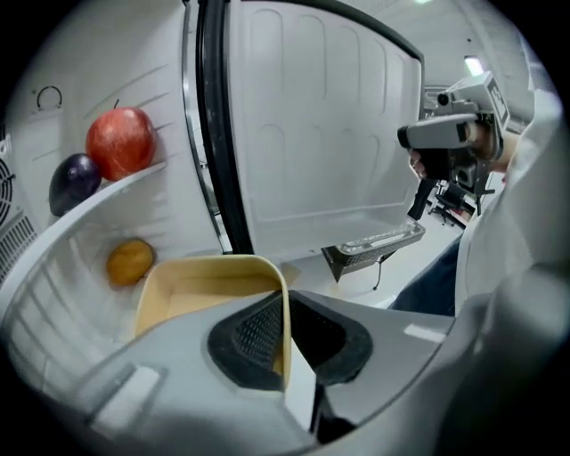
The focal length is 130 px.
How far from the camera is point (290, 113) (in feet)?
0.504

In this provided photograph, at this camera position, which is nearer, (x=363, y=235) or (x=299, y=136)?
(x=299, y=136)

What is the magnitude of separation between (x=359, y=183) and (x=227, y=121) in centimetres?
24.8

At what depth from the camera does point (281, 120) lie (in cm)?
15.7

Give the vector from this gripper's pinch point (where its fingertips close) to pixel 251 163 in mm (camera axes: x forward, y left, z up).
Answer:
(72, 56, 145)

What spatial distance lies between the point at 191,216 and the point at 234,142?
137 mm

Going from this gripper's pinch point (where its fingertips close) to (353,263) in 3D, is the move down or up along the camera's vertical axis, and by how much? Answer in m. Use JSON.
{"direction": "down", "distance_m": 0.090}

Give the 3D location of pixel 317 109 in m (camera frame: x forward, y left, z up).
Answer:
(0.156, -0.047, 0.169)

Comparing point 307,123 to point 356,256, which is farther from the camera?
point 356,256

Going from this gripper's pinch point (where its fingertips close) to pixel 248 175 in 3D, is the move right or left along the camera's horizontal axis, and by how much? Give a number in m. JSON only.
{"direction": "left", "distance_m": 0.063}

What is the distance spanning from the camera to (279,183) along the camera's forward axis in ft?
0.693

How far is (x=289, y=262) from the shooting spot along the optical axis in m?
0.300

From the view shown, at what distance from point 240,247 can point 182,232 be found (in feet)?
0.360

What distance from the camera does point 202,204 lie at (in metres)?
0.190

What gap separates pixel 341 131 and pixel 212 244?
300 millimetres

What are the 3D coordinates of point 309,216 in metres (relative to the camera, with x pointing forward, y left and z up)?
(0.255, -0.047, 0.019)

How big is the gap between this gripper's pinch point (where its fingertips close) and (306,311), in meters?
0.029

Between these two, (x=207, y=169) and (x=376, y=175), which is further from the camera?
(x=376, y=175)

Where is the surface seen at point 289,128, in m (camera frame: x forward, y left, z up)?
(0.166, -0.007, 0.139)

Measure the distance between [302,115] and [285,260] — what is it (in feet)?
0.911

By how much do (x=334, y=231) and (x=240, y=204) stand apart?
19.0 cm

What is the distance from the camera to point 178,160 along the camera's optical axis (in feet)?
0.474

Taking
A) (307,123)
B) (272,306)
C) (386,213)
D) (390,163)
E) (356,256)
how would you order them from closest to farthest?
(272,306)
(307,123)
(390,163)
(386,213)
(356,256)

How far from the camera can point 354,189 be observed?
248mm

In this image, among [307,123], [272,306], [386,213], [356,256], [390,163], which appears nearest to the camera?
[272,306]

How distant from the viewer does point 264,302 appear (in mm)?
84

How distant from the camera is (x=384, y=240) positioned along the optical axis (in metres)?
0.522
